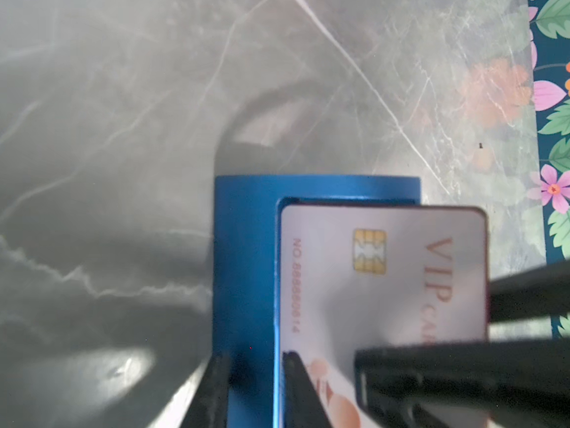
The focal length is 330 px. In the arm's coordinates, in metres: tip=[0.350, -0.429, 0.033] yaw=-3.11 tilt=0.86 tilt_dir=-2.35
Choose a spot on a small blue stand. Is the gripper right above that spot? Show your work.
Small blue stand: at (243, 242)
Where the gripper would land: (255, 373)
Gap right in the image ≈ -0.004 m
Gap up in the image ≈ 0.034 m
Image right, in the arm's axes = (cos(yaw), sin(yaw)) = (cos(-3.11), sin(-3.11)) = (-1.000, -0.032)
Image up, in the arm's axes = (-sin(yaw), cos(yaw)) = (0.032, -1.000)
Move = gap right × image right + gap up × image up = -0.004 × (-1.000, -0.032) + 0.034 × (0.032, -1.000) = (0.005, -0.034) m
New position = tip + move = (0.350, -0.429) + (0.005, -0.034) = (0.355, -0.463) m
Distance to move = √(0.005² + (-0.034)²) = 0.034 m
Lined up (within 0.02 m)? 0.034 ≥ 0.02, so no
